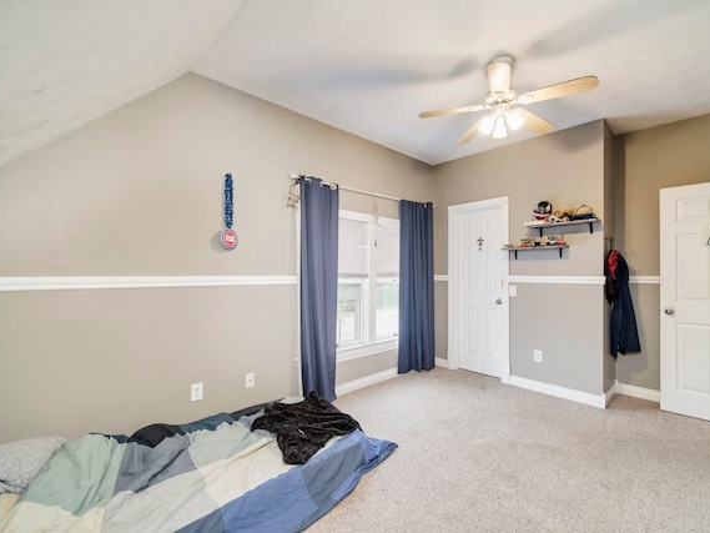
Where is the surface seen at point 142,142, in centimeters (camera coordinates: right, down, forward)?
(-145, -85, 229)

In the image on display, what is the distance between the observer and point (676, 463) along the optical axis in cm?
209

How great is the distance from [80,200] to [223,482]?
1878 millimetres

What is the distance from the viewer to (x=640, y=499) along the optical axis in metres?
1.78

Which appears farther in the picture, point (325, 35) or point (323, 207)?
point (323, 207)

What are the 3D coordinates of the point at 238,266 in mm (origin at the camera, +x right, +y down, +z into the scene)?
(-943, 0, 2700)

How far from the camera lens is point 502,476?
2.02 meters

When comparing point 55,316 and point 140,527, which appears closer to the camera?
point 140,527

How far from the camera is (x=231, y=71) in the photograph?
246 cm

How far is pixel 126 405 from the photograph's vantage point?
2214 mm

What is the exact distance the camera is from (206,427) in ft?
7.31

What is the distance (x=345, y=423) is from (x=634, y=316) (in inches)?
121

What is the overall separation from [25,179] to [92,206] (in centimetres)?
32

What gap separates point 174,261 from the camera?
240 cm

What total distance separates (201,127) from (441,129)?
2.22 meters

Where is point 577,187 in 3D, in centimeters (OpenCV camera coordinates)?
(226, -80, 319)

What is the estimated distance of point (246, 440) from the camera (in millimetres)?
2072

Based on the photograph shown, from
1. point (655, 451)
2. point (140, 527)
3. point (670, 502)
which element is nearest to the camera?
point (140, 527)

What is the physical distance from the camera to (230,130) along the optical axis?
105 inches

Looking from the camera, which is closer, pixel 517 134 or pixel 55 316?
pixel 55 316

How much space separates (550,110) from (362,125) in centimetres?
177

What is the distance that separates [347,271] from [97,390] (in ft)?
7.27

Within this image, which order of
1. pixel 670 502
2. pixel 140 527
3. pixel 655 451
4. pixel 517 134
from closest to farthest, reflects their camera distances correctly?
pixel 140 527
pixel 670 502
pixel 655 451
pixel 517 134
